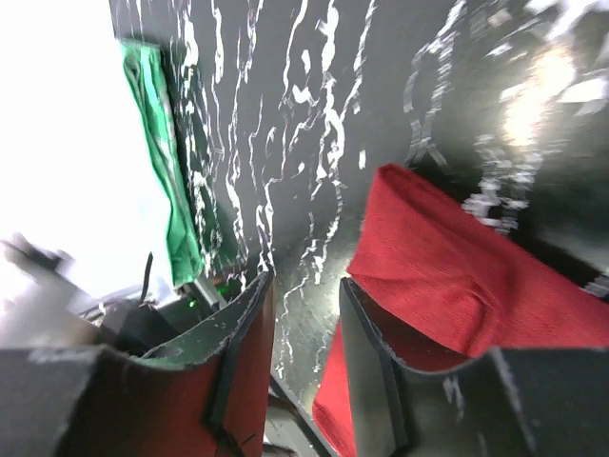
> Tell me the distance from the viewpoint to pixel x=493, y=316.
15.3 centimeters
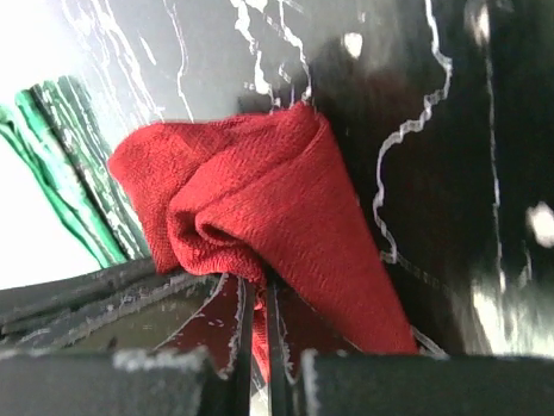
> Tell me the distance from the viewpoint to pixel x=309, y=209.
10.6 centimeters
